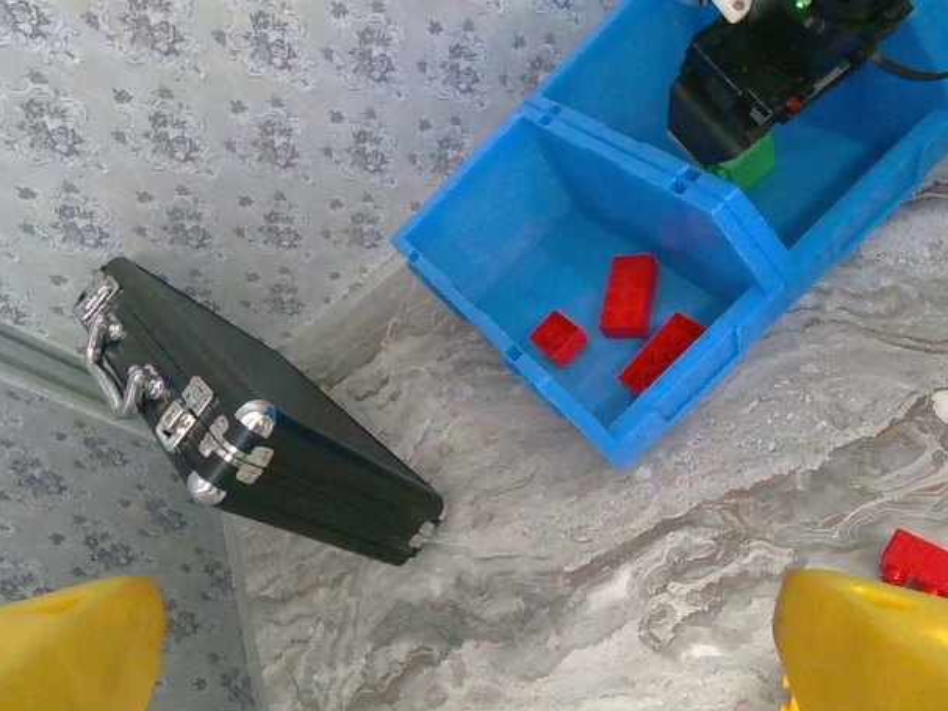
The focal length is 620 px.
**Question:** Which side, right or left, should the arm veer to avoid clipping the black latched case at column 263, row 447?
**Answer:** right

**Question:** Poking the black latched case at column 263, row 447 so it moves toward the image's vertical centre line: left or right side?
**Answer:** left

